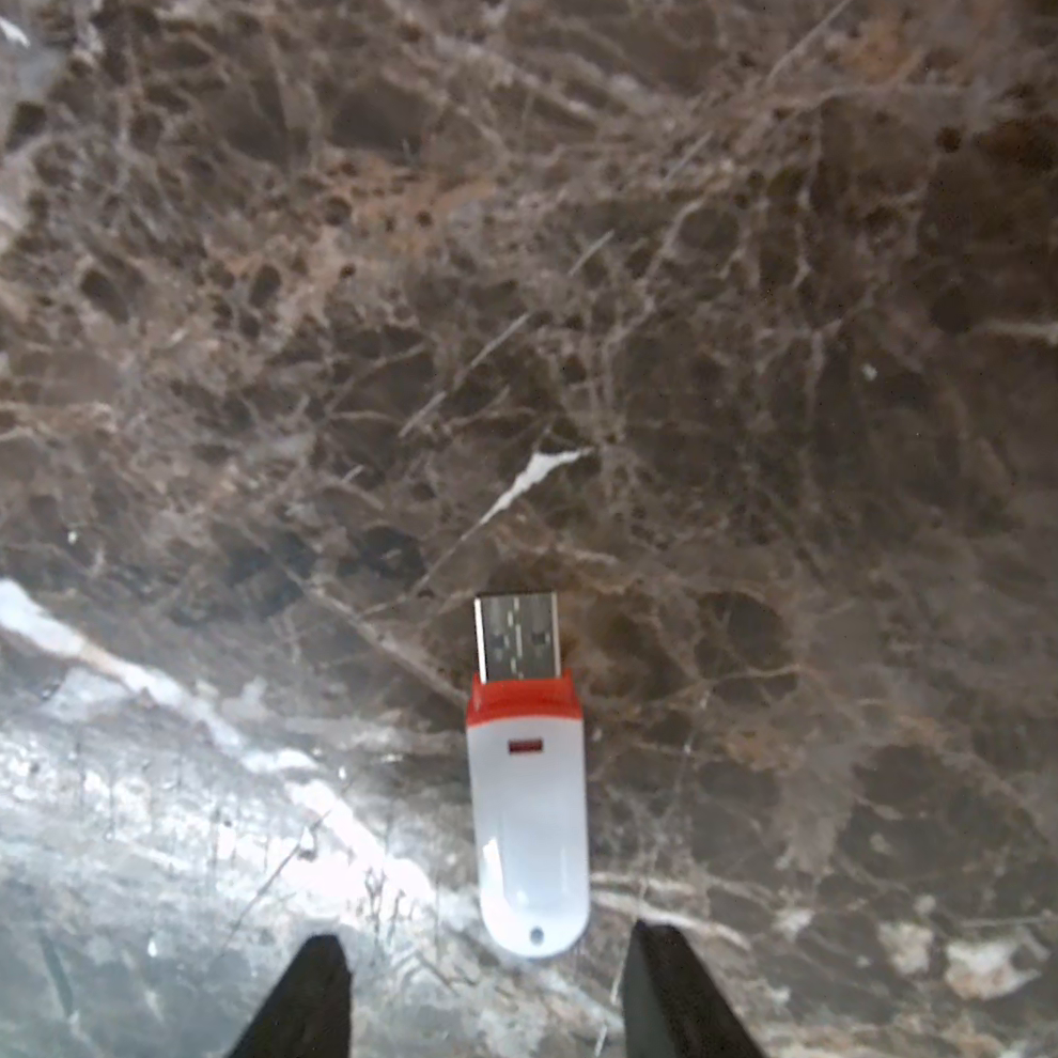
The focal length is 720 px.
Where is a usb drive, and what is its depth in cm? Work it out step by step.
Position in the image: (526, 734)
Edges: (518, 594), (535, 956)
Size in the image = √((535 − 518)² + (956 − 594)²) = 362 px
True size ≈ 5.5 cm
Depth = focal length × true size / size in the image = 720 × 5.5 / 362 = 10.9 cm
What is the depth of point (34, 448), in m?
0.107
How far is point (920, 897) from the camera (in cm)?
12.0
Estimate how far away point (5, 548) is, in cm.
11.0
